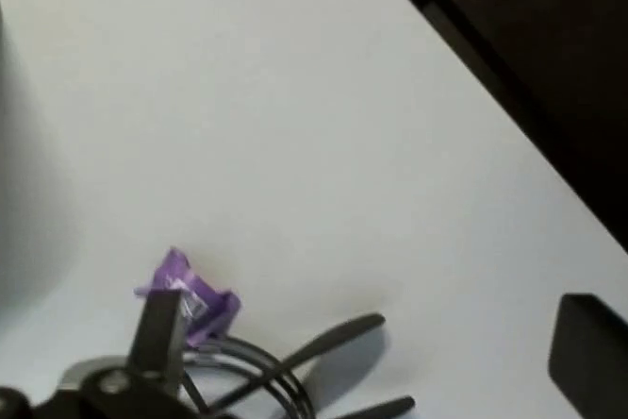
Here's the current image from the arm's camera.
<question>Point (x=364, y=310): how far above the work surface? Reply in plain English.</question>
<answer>Relative to the work surface, the height of point (x=364, y=310) is 0 millimetres.</answer>
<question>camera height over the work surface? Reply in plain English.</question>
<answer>The camera is 468 millimetres above the work surface.</answer>
